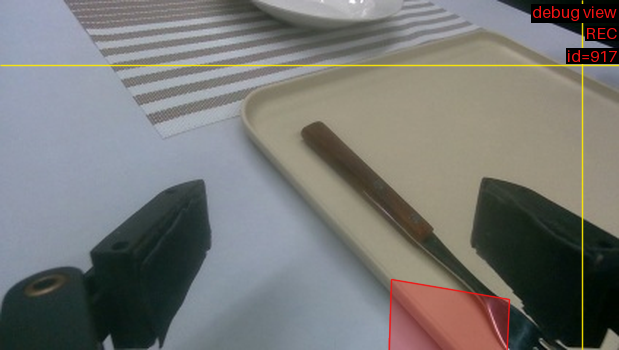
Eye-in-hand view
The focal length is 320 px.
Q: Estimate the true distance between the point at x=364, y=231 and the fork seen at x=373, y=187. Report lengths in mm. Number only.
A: 26
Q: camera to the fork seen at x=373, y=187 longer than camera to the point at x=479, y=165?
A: no
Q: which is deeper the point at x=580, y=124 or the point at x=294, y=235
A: point at x=580, y=124
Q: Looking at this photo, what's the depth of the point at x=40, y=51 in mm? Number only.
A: 231
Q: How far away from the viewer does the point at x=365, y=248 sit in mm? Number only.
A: 155
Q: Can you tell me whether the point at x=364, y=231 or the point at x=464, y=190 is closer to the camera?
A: point at x=364, y=231
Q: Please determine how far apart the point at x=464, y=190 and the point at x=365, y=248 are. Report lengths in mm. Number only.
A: 97
